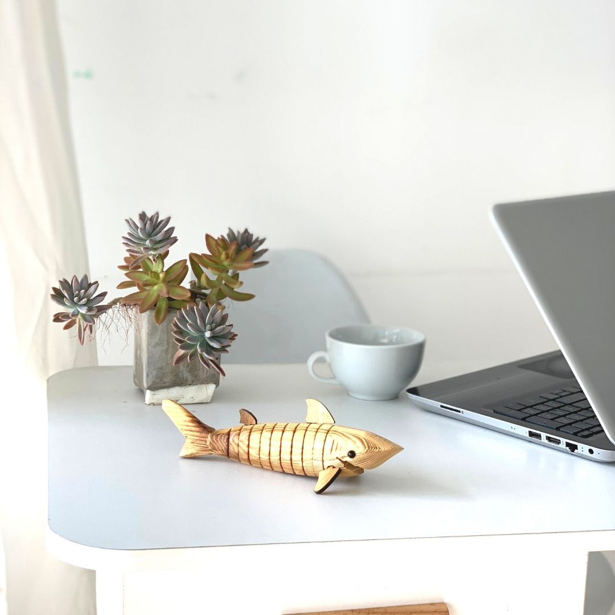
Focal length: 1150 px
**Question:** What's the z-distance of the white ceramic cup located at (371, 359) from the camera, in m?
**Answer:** 1.279 m

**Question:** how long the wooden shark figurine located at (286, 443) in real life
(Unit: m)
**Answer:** 0.212 m

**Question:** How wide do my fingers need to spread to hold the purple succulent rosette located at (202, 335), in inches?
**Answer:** 2.7 in

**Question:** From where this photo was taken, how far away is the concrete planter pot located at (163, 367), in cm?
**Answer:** 127.2 cm

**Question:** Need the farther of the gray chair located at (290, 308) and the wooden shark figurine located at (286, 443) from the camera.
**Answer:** The gray chair

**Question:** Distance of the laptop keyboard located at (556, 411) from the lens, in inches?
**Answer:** 47.6 in

